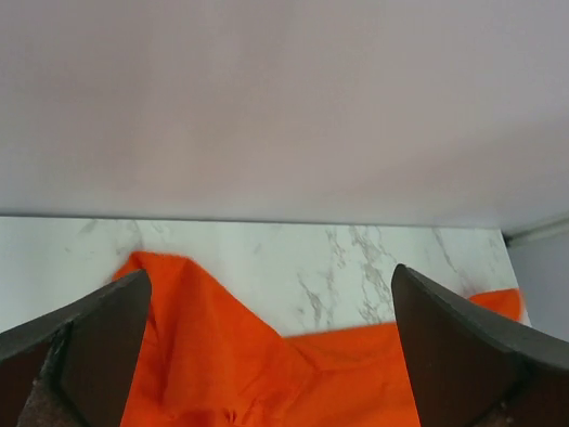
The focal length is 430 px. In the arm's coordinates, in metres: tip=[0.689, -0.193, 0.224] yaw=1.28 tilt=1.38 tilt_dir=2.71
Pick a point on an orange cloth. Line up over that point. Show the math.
Orange cloth: pixel (235, 404)
Spot straight below the gripper: (111, 357)
Gap right in the image ≈ 0.094 m
Gap up in the image ≈ -0.028 m
Image right, in the arm's axes = (cos(yaw), sin(yaw)) = (cos(1.28), sin(1.28)) = (0.287, 0.958)
Image up, in the arm's axes = (-sin(yaw), cos(yaw)) = (-0.958, 0.287)
Move = gap right · image right + gap up · image up = 0.094 · (0.287, 0.958) + (-0.028) · (-0.958, 0.287) = (0.054, 0.082) m
Target = tip + move = (0.689, -0.193) + (0.054, 0.082) = (0.743, -0.111) m
Distance to move = √(0.054² + 0.082²) = 0.098 m
Lined up before moving (within 0.02 m)? 0.098 ≥ 0.02, so no
